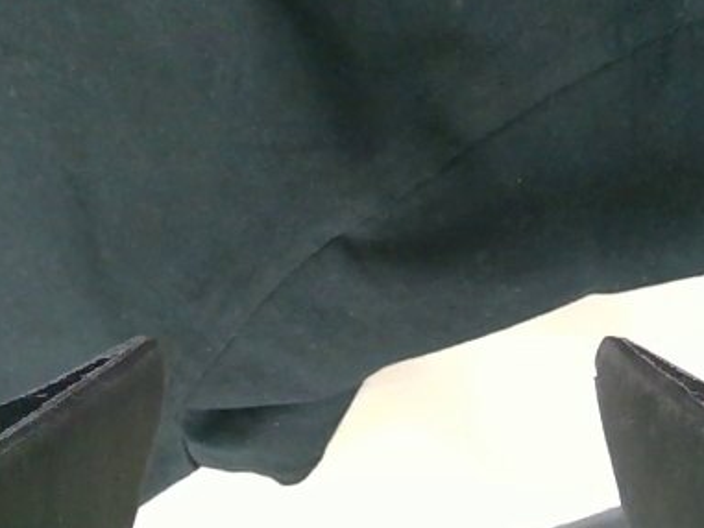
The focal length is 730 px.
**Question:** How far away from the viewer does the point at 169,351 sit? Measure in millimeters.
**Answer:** ~226 mm

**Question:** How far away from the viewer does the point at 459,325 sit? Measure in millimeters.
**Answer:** ~170 mm

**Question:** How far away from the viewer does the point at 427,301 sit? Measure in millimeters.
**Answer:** ~169 mm

